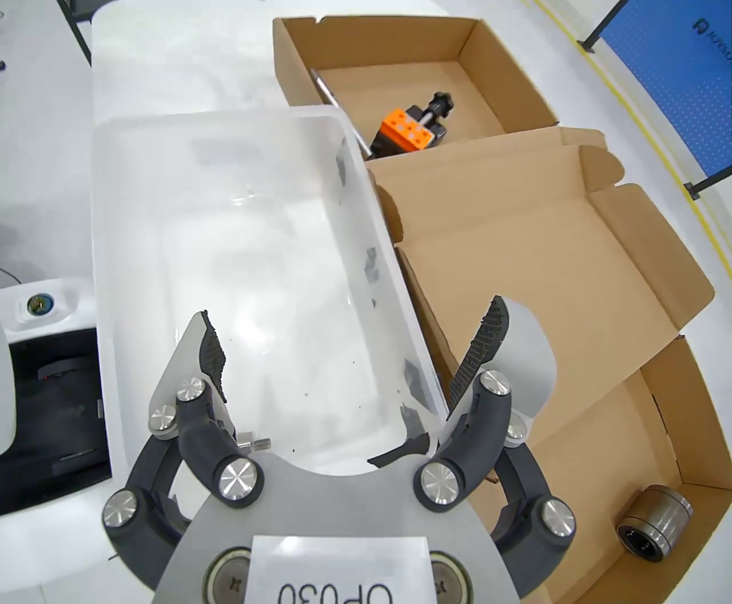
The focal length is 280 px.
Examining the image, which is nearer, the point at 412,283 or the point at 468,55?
the point at 412,283

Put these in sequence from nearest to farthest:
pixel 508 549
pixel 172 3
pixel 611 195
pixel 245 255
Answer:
pixel 508 549
pixel 245 255
pixel 611 195
pixel 172 3

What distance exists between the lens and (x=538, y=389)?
0.077 meters

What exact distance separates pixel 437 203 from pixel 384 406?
20.8 cm

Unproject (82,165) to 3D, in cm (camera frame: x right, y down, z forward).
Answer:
(-99.4, -51.8, 100.9)

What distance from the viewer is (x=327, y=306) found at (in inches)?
11.02

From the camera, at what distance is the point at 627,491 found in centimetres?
28.9

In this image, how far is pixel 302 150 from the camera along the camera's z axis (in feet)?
0.867

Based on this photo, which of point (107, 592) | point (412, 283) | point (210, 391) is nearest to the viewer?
point (210, 391)

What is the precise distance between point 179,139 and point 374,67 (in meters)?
0.324

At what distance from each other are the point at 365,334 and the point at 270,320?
93mm

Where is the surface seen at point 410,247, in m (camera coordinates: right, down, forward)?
(0.061, -0.050, 0.265)

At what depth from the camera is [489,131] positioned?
0.395 meters

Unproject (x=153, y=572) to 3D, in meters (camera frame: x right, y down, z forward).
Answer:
(-0.040, 0.057, 0.055)

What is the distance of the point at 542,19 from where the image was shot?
6.114 ft

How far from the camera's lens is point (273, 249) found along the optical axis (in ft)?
0.942

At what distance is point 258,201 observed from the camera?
0.982 ft

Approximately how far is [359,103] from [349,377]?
0.357 m

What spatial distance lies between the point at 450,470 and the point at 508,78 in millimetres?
519

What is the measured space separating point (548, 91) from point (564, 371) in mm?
2228

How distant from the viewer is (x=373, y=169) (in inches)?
10.16

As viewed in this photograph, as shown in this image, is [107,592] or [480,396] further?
[107,592]

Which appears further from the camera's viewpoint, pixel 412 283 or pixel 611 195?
pixel 611 195
